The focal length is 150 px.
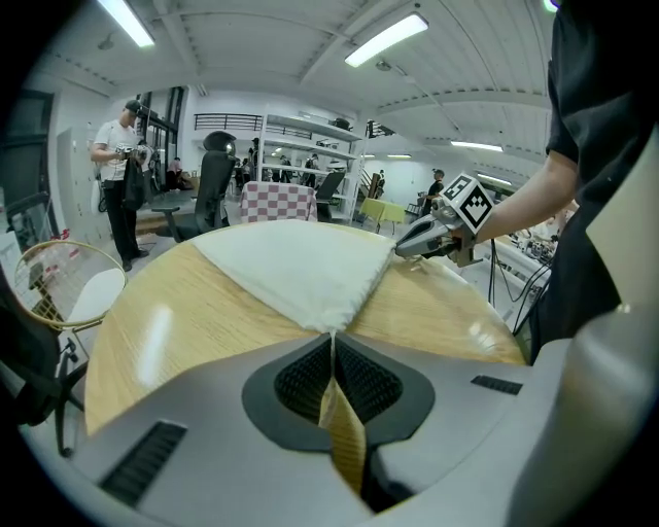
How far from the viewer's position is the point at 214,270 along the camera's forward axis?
0.585 ft

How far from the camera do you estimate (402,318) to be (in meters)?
0.17

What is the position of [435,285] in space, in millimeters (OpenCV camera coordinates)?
(186, 48, 245)

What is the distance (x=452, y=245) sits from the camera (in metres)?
0.26

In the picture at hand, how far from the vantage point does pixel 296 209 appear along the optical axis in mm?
1392

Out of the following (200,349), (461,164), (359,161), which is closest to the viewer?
(200,349)

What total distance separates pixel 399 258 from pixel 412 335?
7.84 inches

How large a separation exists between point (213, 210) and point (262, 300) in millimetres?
1295

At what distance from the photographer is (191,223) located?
35.95 inches

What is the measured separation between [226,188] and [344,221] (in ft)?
8.88

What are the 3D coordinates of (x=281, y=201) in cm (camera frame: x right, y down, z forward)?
(-43.3, -51.2, 130.0)

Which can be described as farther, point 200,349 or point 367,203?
point 367,203

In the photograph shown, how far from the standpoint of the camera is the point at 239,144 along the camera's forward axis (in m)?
5.85

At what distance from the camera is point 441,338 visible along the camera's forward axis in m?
0.15

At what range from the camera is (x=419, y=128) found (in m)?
3.00

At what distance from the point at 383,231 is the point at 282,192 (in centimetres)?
282.6

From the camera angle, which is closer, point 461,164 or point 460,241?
point 460,241
